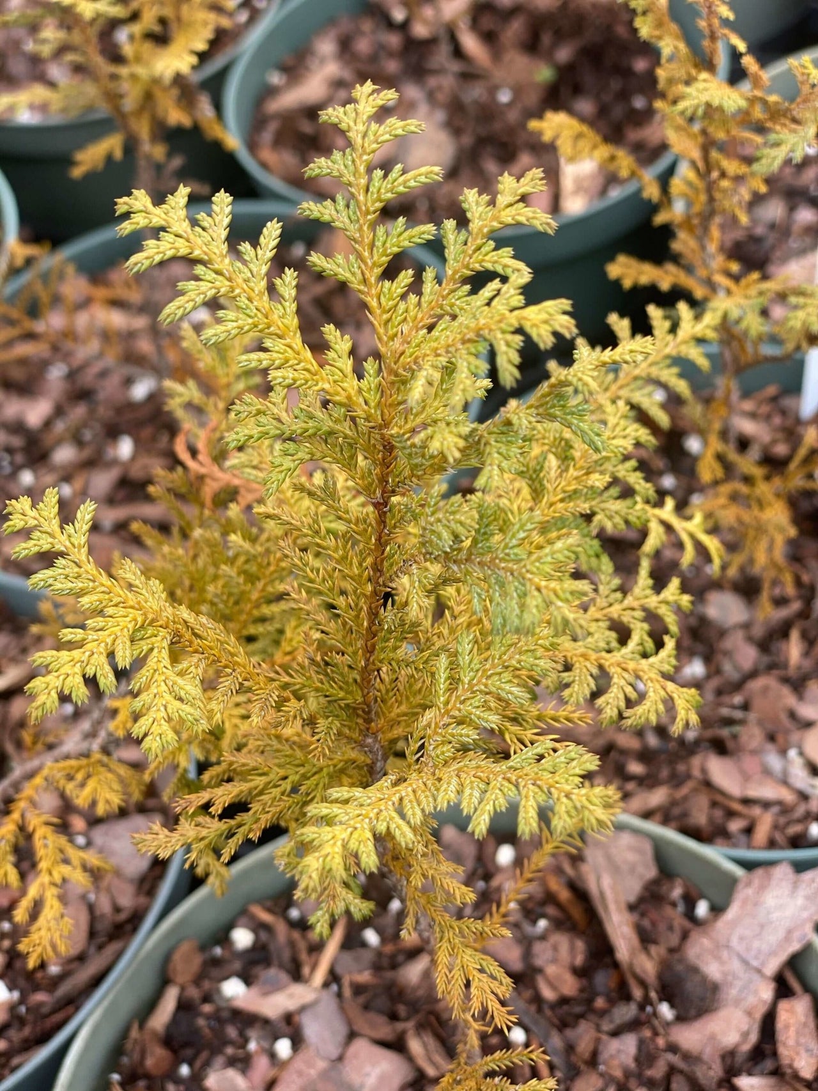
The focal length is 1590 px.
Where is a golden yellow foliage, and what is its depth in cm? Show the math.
Pixel: (381, 565)
Opposite edges: (365, 84), (442, 1084)
Size in the image = √((442 − 365)² + (1084 − 84)²) = 1003 px
True size ≈ 16.8 cm
Distance = focal length × true size / size in the image = 1590 × 16.8 / 1003 = 26.6 cm
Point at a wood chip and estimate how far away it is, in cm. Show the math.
Pixel: (617, 919)
Opposite edges: (589, 845), (646, 998)
Size in the image = √((646 − 589)² + (998 − 845)²) = 163 px
True size ≈ 3.5 cm
Distance = focal length × true size / size in the image = 1590 × 3.5 / 163 = 34.1 cm
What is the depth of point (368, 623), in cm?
26.6
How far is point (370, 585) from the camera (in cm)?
26.5
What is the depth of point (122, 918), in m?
0.37
